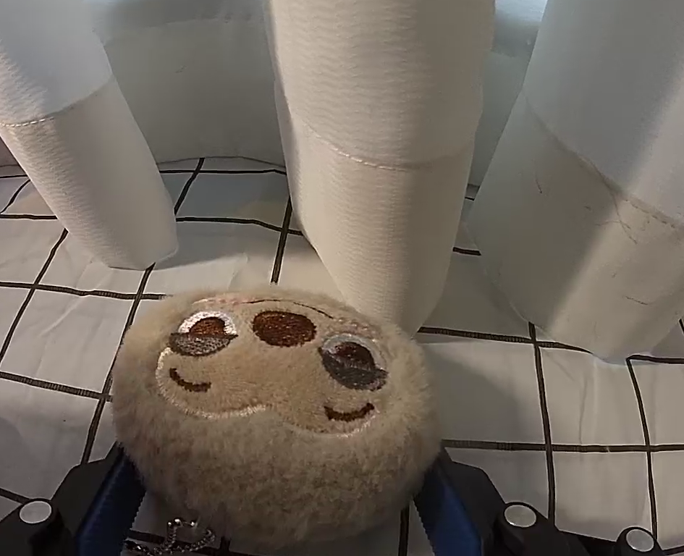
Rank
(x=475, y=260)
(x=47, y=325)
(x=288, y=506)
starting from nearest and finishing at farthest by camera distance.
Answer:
(x=288, y=506) → (x=47, y=325) → (x=475, y=260)

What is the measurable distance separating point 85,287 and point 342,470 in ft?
0.38

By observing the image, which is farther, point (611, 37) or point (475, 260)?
point (475, 260)

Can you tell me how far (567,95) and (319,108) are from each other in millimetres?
66

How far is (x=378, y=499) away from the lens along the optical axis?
0.277ft

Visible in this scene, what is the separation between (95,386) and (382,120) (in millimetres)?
111

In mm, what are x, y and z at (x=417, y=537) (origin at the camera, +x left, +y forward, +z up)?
(-22, 103, -67)

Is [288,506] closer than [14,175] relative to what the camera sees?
Yes

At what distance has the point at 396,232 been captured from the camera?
0.350ft

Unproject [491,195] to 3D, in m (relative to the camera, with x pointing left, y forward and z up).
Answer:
(-0.053, 0.150, 0.029)

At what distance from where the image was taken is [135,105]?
0.571ft

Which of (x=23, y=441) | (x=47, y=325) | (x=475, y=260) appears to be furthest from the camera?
(x=475, y=260)

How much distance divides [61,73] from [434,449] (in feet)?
0.44

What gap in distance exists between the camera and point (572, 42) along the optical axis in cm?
9.1

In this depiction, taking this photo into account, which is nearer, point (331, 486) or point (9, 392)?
point (331, 486)

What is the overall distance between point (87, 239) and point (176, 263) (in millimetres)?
35

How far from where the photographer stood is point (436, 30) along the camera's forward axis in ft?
0.23

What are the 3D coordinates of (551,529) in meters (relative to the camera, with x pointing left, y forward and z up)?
(-0.043, 0.069, -0.046)

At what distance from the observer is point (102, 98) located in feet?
0.34

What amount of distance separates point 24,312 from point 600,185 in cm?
19.0

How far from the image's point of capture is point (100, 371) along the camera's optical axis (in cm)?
12.3

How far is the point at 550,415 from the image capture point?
13.0 centimetres

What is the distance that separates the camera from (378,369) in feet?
0.32
